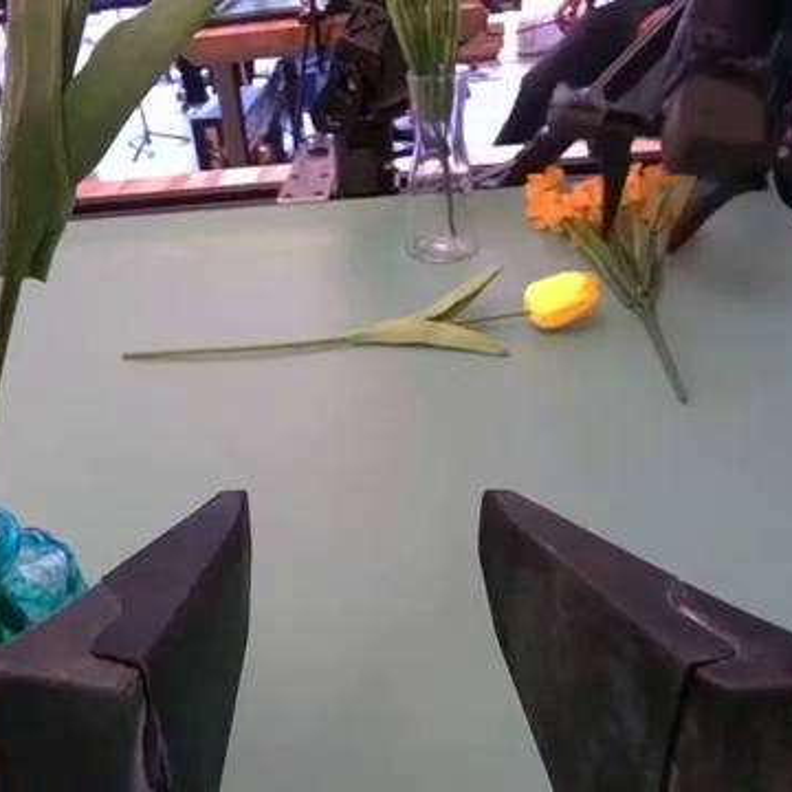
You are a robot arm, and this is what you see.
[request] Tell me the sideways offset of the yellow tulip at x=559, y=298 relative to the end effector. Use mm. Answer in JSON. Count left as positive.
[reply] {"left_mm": -157}
